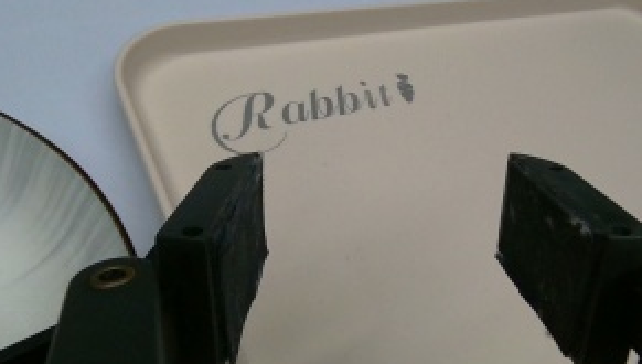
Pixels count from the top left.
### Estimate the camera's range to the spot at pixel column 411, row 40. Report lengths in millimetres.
In camera coordinates, the spot at pixel column 411, row 40 has a depth of 254 mm.

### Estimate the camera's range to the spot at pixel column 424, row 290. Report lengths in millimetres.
In camera coordinates, the spot at pixel column 424, row 290 has a depth of 159 mm.

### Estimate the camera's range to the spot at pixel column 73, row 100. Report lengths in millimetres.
In camera coordinates, the spot at pixel column 73, row 100 has a depth of 184 mm.

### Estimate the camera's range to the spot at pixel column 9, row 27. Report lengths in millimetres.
In camera coordinates, the spot at pixel column 9, row 27 has a depth of 200 mm.

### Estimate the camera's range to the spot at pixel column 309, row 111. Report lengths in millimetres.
In camera coordinates, the spot at pixel column 309, row 111 has a depth of 204 mm.

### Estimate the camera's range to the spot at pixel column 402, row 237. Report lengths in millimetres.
In camera coordinates, the spot at pixel column 402, row 237 has a depth of 173 mm.

